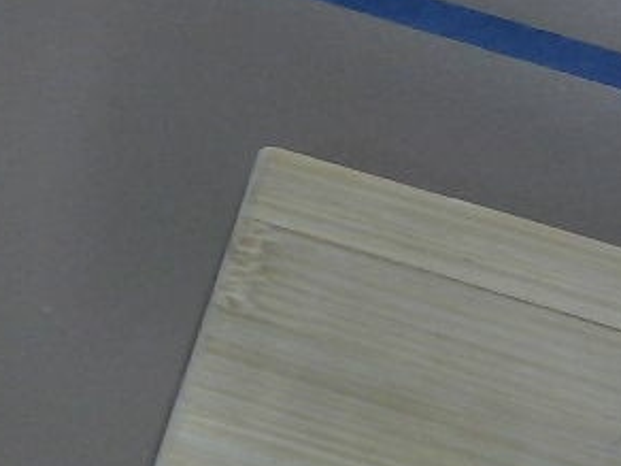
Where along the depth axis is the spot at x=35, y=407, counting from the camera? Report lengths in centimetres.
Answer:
27.1cm.
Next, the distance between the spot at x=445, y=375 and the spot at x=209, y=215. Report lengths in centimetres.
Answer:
7.6cm.
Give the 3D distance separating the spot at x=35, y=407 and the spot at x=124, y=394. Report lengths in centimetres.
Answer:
2.3cm.
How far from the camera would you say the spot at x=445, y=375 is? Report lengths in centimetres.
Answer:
24.2cm.
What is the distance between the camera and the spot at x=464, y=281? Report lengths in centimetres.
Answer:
24.4cm.
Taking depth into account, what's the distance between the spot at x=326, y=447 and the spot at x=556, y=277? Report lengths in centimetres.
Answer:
7.0cm.
